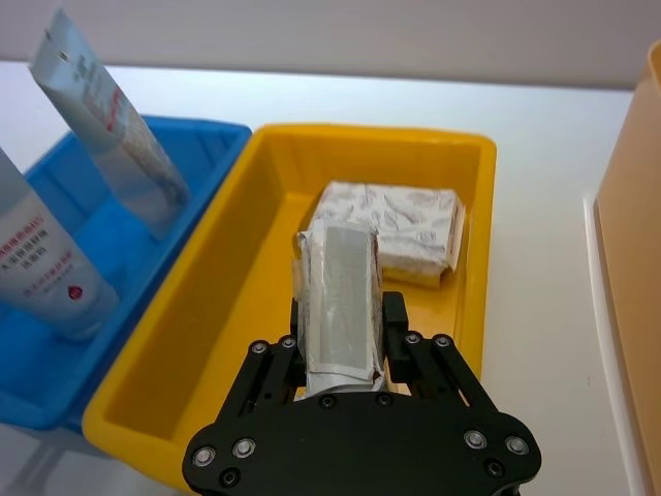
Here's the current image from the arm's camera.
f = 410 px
Prompt: The point at [276, 87] or the point at [235, 292], farther from camera?
Response: Farther: the point at [276, 87]

Prompt: What's the depth of the point at [558, 437] in this frame, in cm?
Response: I'd say 22.4cm.

Prompt: Say how far the point at [343, 116] is from the point at [235, 292]. (Unit: cm)
Response: About 23.2cm apart.

Prompt: Find the depth of the point at [457, 409]. (Unit: cm)
Response: Estimated at 11.3cm.

Prompt: Tell me the distance from the camera to the point at [87, 233]. (Unit: cm)
Response: The depth is 37.5cm.

Prompt: If I drew a straight line from the point at [87, 233] to the point at [276, 87], how long would it be, in cm?
Response: Around 26.4cm.

Prompt: What is the distance between the point at [457, 409] and the point at [558, 437], measured point to point, in cm?
Response: Somewhere around 15.6cm.

Prompt: The point at [545, 189] — depth, in cm?
Response: Its depth is about 33.1cm.

